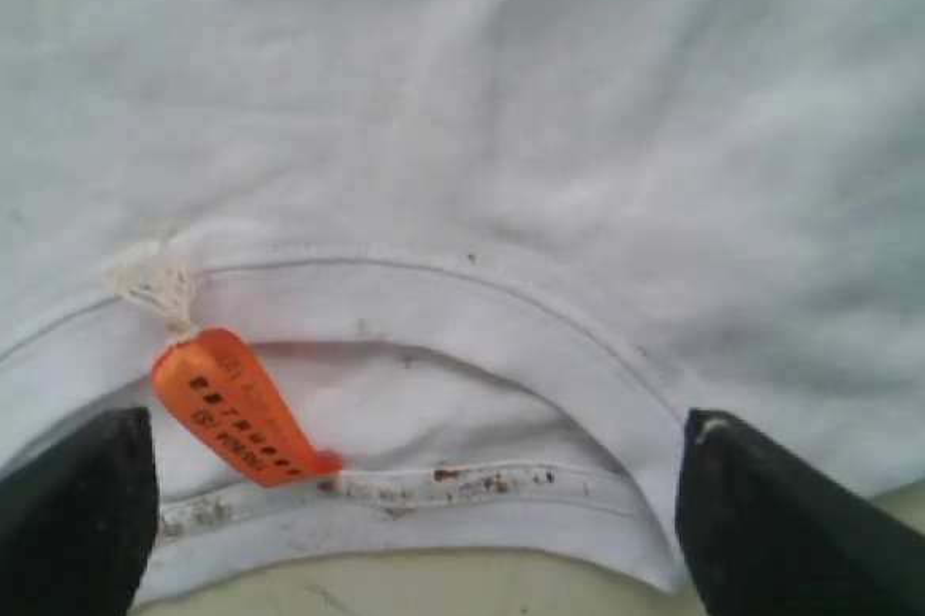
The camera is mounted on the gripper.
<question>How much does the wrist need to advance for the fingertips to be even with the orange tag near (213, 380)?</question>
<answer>~0.031 m</answer>
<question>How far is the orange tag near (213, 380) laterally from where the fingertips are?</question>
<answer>left: 0.041 m</answer>
